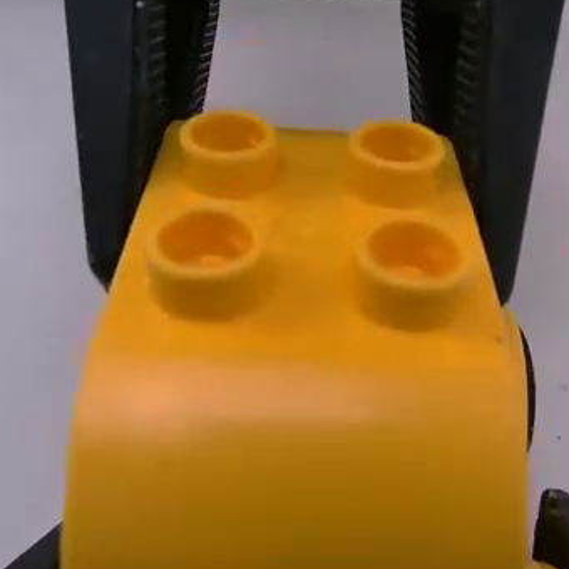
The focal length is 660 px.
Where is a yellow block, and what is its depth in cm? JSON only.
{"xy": [298, 501], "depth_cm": 4.7}
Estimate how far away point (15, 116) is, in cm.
18.4
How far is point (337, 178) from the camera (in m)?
0.071
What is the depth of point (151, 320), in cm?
5.5
